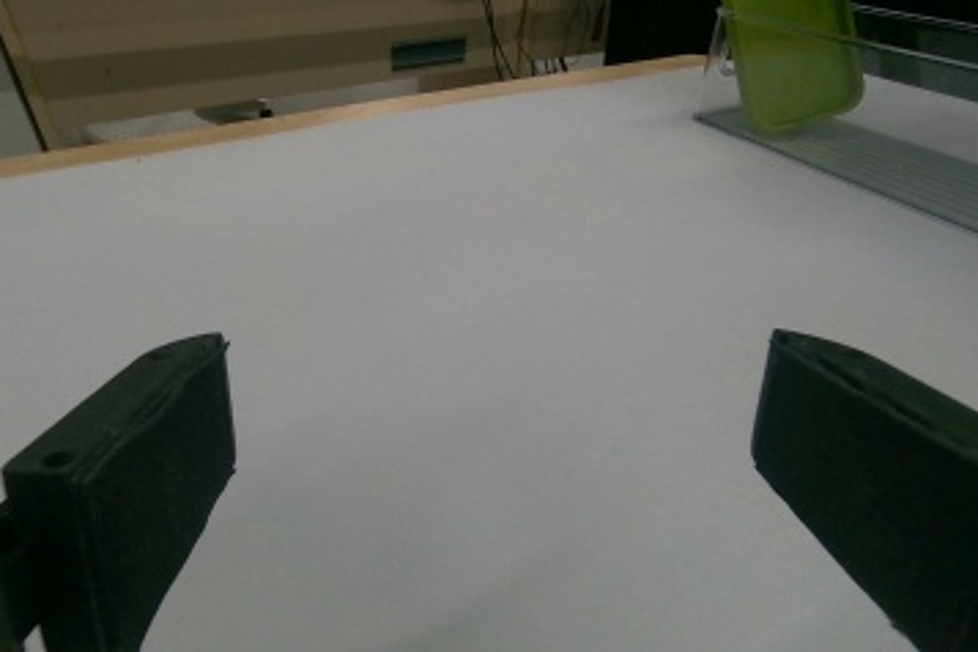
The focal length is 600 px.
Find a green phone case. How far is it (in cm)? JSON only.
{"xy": [801, 69], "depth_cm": 35.9}
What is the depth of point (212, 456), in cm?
8.6
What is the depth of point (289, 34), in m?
1.352
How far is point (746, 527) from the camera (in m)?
0.166
